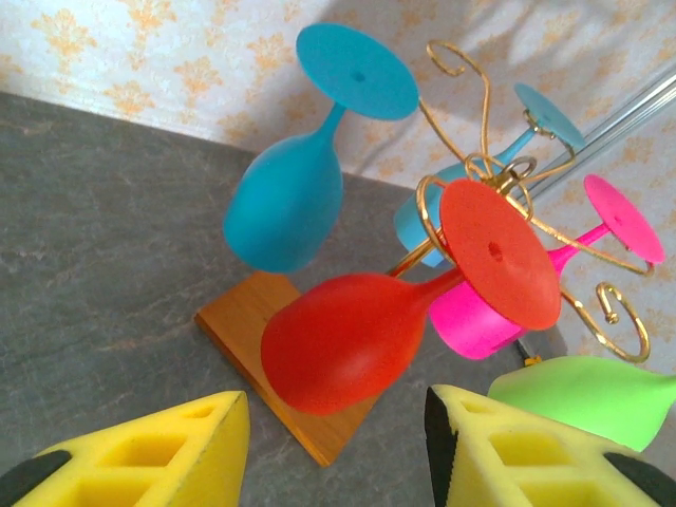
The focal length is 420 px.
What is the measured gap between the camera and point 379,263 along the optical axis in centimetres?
65.8

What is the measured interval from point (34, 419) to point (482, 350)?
387 millimetres

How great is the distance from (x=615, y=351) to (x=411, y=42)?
47.8 cm

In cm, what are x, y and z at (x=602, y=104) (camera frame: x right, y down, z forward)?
(47.7, -26.6, 72.8)

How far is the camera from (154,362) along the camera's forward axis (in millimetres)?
413

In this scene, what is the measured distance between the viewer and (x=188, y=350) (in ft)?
1.433

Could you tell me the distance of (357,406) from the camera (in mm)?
480

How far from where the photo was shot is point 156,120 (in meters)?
0.566

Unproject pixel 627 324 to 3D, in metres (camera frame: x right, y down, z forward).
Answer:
(0.524, 0.125, 0.730)

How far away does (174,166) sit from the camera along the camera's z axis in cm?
55.4

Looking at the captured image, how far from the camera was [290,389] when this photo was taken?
0.259 metres

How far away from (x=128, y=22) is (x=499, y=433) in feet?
1.768

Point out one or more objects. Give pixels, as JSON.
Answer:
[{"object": "red glass", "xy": [343, 343]}]

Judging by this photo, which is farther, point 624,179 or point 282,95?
point 624,179

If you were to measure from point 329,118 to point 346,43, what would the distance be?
0.044 m

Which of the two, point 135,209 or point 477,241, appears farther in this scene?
point 135,209

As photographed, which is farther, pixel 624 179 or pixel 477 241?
pixel 624 179

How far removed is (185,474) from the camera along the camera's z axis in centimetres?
6.0
